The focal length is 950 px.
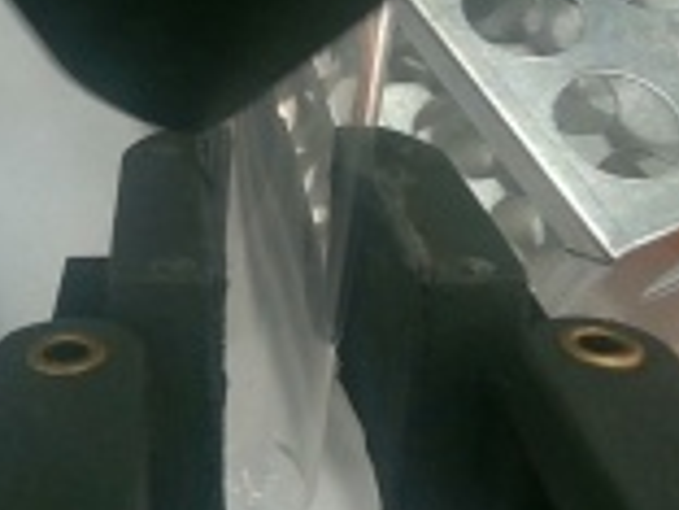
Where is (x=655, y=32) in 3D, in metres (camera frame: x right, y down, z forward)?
(0.047, -0.033, 0.148)

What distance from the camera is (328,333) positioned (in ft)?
0.314

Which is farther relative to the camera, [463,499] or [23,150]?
[23,150]

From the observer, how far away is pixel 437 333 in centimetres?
8.1

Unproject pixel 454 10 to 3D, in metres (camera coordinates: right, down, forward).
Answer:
(0.017, -0.037, 0.144)

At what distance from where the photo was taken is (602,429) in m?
0.068

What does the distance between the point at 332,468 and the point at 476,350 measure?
104mm

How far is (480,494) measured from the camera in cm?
8.7

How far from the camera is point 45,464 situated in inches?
2.37

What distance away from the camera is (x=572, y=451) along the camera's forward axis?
0.224 ft

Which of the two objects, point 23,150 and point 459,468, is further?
point 23,150

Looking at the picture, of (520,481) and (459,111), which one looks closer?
(520,481)

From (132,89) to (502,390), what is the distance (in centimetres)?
3.9

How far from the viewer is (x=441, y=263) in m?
0.082

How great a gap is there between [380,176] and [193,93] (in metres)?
0.033

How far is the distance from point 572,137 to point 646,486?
0.263ft

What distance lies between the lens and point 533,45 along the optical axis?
0.470 feet
